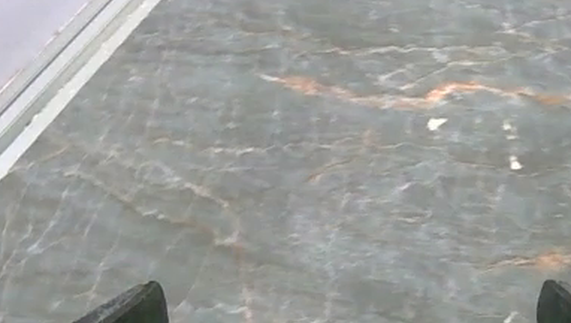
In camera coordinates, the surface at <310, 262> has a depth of 30.7 cm.
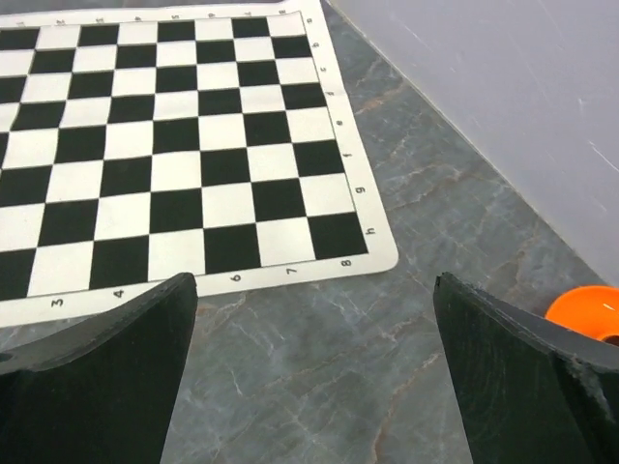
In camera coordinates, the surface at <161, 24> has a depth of 42.5 cm.
